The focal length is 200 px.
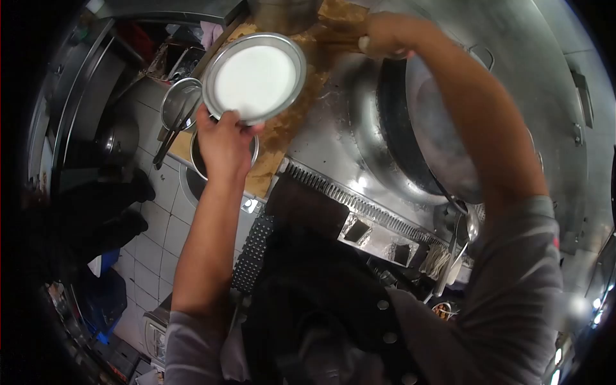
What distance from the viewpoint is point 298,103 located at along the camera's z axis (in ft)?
1.389

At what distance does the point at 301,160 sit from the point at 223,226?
30.2 centimetres

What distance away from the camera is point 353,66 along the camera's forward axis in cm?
47.9

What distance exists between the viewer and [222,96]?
264mm

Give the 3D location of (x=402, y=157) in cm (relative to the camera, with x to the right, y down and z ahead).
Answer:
(18.3, -7.5, 44.5)

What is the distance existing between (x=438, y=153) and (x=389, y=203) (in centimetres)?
22.3

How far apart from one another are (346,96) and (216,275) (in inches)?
19.74

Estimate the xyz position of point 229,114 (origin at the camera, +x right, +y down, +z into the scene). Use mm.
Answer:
(-131, -102, 232)

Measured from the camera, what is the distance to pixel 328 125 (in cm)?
49.7

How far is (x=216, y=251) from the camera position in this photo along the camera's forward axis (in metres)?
0.226

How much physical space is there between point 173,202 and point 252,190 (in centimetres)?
103.3

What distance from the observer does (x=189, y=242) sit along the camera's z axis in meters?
0.217

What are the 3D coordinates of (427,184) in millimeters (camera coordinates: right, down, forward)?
(261, -11, 465)

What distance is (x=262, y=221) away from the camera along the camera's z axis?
1.187 meters

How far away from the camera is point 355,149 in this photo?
52.3cm

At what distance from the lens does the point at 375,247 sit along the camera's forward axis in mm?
498

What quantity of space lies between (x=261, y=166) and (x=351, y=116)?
0.888ft
